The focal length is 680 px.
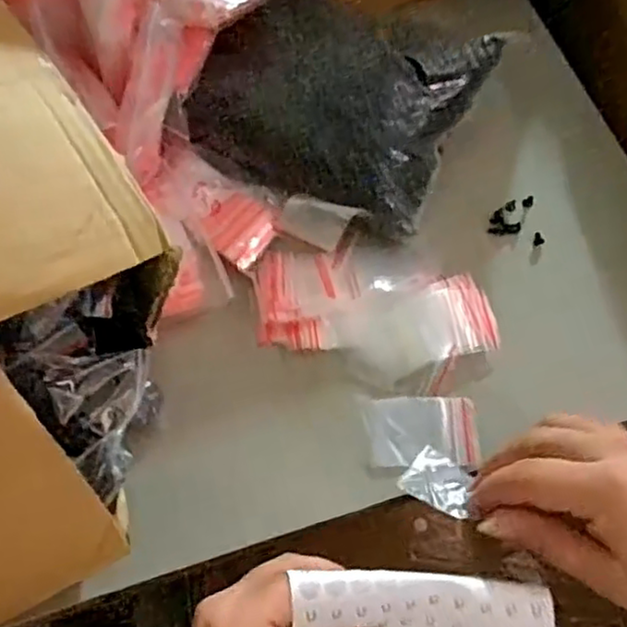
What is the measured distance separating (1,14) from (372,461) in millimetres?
321

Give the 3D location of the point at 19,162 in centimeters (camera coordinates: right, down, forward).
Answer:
(-14.0, -7.2, 31.3)

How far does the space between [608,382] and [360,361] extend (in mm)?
145

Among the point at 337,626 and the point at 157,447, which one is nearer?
the point at 337,626

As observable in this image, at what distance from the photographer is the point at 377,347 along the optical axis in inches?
16.34

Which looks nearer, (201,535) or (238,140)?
(201,535)

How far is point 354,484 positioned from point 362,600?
8.6 centimetres

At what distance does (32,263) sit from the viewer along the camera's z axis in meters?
0.296

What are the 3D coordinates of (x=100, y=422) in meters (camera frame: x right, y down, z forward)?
(-0.116, 0.059, 0.359)

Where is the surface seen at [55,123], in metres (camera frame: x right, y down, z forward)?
(-0.130, -0.096, 0.332)

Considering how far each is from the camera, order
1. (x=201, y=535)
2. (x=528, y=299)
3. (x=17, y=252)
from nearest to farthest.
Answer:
1. (x=17, y=252)
2. (x=201, y=535)
3. (x=528, y=299)

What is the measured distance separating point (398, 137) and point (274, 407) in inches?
7.19

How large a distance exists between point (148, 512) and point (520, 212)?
0.304 meters

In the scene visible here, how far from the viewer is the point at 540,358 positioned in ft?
1.366

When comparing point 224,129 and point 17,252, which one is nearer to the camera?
point 17,252

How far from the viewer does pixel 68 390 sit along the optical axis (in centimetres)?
35.4

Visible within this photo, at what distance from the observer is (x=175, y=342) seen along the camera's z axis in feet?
1.398

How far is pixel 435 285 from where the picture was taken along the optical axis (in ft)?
1.400

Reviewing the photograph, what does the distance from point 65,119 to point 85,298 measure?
92mm

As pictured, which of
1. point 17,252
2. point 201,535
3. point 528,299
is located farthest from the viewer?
point 528,299

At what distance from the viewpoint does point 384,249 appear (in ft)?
1.455

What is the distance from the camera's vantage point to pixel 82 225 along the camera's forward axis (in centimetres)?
31.2

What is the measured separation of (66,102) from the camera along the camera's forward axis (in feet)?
1.121
